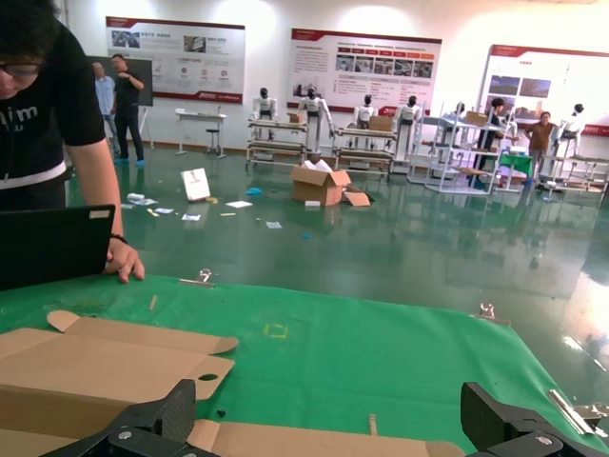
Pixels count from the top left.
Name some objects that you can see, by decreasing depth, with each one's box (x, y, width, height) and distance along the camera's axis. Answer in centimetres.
1. black stool: [206, 129, 18, 28]; 555.9 cm
2. white humanoid robot: [251, 88, 27, 53]; 530.5 cm
3. white humanoid robot: [298, 88, 36, 66]; 524.0 cm
4. white wall poster: [107, 17, 139, 87]; 519.4 cm
5. white humanoid robot: [350, 94, 28, 55]; 517.7 cm
6. white wall poster: [287, 29, 155, 86]; 508.1 cm
7. white humanoid robot: [394, 95, 28, 66]; 505.4 cm
8. white humanoid robot: [552, 104, 34, 53]; 457.4 cm
9. open brown cardboard box: [290, 167, 61, 39]; 409.3 cm
10. silver metal clip: [179, 268, 35, 20]; 81.4 cm
11. black laptop: [0, 205, 115, 85]; 65.7 cm
12. open brown cardboard box: [0, 311, 238, 127]; 42.0 cm
13. flattened brown cardboard box: [0, 312, 463, 145]; 40.1 cm

